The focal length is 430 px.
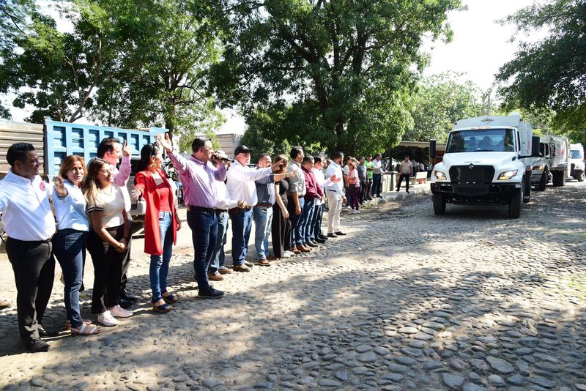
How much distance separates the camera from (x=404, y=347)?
11.8 ft

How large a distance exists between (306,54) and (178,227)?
44.3ft

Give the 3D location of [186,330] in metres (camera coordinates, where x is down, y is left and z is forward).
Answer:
(1.28, 1.01, 4.04)

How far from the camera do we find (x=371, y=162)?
17.0 meters

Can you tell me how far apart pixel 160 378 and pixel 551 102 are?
1942 cm

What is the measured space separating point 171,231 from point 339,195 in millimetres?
5098

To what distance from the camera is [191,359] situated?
11.3 ft

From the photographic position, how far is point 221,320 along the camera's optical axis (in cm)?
429

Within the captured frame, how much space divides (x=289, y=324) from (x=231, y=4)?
50.9 ft

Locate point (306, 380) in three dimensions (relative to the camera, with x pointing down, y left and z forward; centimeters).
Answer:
(134, -10, 309)

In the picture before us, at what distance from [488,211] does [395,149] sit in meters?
24.7

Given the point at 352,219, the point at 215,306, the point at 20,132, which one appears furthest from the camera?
the point at 352,219

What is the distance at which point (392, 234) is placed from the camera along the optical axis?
918 cm

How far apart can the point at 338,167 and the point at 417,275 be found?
12.8 feet

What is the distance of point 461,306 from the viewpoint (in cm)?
455

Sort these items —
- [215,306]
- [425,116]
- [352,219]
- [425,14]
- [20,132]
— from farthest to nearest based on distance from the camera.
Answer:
1. [425,116]
2. [425,14]
3. [352,219]
4. [20,132]
5. [215,306]

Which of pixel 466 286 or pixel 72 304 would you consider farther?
pixel 466 286

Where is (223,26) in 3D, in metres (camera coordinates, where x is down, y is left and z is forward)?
(-6.69, 2.77, 16.95)

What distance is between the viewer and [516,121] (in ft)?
43.3

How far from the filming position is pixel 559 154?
2278 cm

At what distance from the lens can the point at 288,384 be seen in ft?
9.96

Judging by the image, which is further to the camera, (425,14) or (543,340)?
(425,14)

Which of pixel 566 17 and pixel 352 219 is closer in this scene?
pixel 352 219
